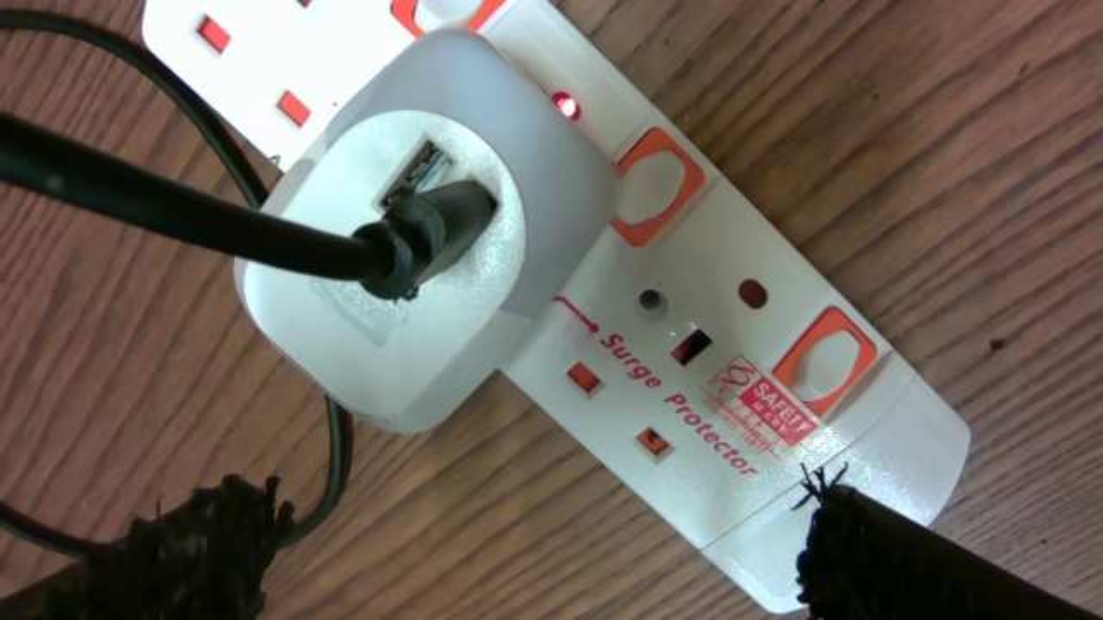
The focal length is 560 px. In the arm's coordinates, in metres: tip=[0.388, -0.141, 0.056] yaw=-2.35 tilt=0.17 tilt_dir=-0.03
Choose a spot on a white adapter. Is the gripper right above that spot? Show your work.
White adapter: at (450, 119)
Where the gripper would land: (566, 408)
Error right in the picture ≈ -0.015 m
Error up in the picture ≈ 0.064 m
Picture right, in the arm's axes = (cos(yaw), sin(yaw)) = (cos(-2.35), sin(-2.35)) = (-0.703, -0.711)
Picture up, in the arm's axes = (-sin(yaw), cos(yaw)) = (0.711, -0.703)
Move = error right × picture right + error up × picture up = -0.015 × (-0.703, -0.711) + 0.064 × (0.711, -0.703) = (0.056, -0.034) m
Goal = tip + move = (0.388, -0.141) + (0.056, -0.034) = (0.444, -0.175) m
Distance to move = √(0.056² + (-0.034)²) = 0.066 m
Lined up (within 0.02 m)? 0.066 ≥ 0.02, so no
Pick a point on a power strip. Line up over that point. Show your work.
Power strip: at (698, 359)
Where the gripper would land: (566, 408)
Error right in the picture ≈ 0.028 m
Error up in the picture ≈ 0.015 m
Picture right, in the arm's axes = (cos(yaw), sin(yaw)) = (cos(-2.35), sin(-2.35)) = (-0.703, -0.711)
Picture up, in the arm's axes = (-sin(yaw), cos(yaw)) = (0.711, -0.703)
Move = error right × picture right + error up × picture up = 0.028 × (-0.703, -0.711) + 0.015 × (0.711, -0.703) = (-0.009, -0.030) m
Goal = tip + move = (0.388, -0.141) + (-0.009, -0.030) = (0.379, -0.171) m
Distance to move = √((-0.009)² + (-0.030)²) = 0.031 m
Lined up already (within 0.02 m)? 0.031 ≥ 0.02, so no
